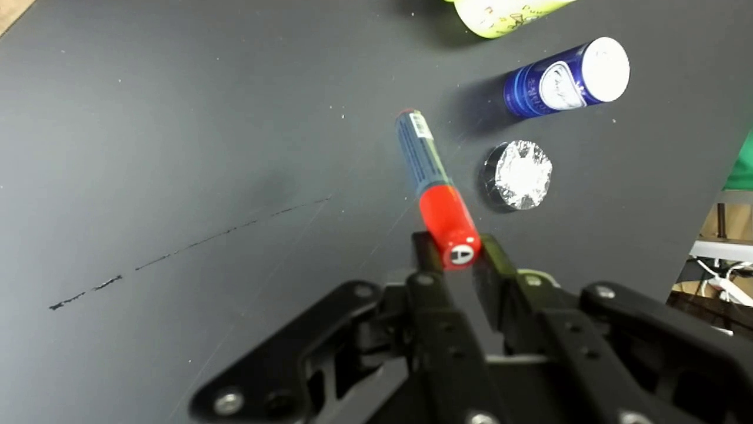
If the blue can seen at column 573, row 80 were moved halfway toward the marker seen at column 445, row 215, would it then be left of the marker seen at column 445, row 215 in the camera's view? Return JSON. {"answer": "no"}
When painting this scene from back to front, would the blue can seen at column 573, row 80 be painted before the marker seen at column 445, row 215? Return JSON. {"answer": "yes"}
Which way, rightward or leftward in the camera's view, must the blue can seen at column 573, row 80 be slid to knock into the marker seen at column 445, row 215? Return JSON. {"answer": "leftward"}
